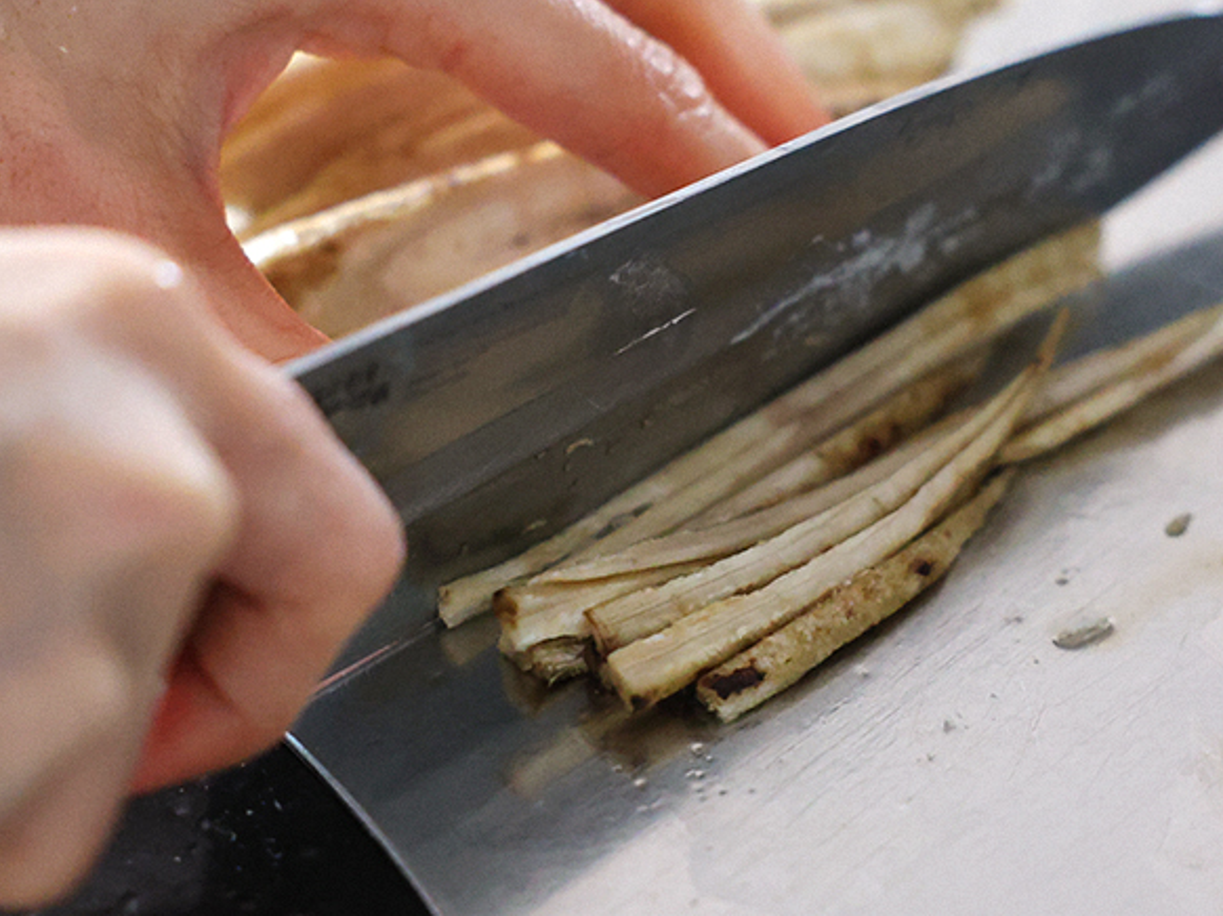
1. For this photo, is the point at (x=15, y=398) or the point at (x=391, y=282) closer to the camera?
The point at (x=15, y=398).
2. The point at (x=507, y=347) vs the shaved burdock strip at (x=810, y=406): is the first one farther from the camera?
No.
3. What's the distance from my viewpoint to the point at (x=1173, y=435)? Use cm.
Around 21 centimetres.
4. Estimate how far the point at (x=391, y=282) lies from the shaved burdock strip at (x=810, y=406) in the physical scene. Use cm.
Around 4 centimetres.
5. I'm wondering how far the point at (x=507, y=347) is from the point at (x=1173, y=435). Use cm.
Around 8 centimetres.
